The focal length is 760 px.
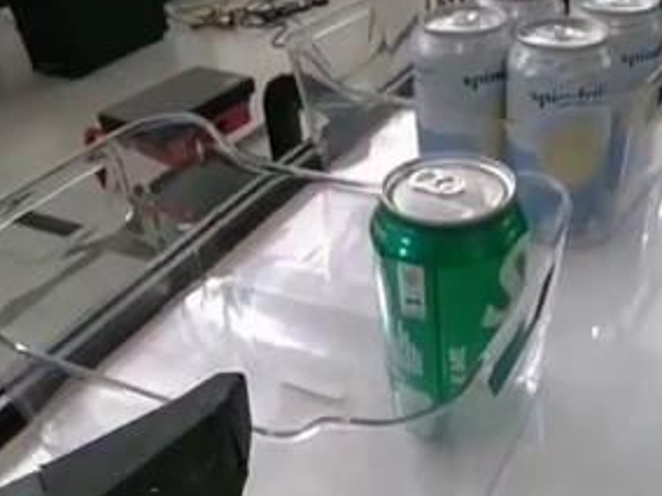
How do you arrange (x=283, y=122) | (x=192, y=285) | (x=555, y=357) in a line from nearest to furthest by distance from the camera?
(x=555, y=357) → (x=192, y=285) → (x=283, y=122)

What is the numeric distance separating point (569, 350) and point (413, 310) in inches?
5.35

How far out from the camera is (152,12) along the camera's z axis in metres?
3.638

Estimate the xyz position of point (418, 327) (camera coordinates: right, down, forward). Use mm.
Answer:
(35, 32, 298)

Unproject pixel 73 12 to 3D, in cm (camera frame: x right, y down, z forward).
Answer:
(-103.9, -96.4, 334.7)

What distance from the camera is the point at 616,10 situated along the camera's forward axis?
45.8 cm

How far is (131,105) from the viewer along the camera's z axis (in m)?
2.164

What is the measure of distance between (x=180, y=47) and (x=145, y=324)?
3319 millimetres

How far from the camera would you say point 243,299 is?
470mm

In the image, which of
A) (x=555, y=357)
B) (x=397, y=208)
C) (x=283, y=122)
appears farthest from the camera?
(x=283, y=122)

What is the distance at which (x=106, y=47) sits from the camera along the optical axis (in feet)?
11.494

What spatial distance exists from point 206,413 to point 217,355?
0.342m

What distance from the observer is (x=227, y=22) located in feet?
12.391

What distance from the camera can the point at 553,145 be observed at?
43.9 cm

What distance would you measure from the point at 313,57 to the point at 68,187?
0.220 meters

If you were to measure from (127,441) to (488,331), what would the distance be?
0.223 m

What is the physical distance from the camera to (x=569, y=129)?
1.417 ft

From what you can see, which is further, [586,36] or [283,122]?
[283,122]

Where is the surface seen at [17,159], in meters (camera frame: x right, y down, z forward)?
(-1.071, -0.303, 2.833)

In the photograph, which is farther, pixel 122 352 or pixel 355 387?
pixel 122 352

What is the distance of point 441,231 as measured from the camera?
281mm

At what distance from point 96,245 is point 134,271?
39 mm

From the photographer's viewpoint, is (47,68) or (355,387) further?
(47,68)
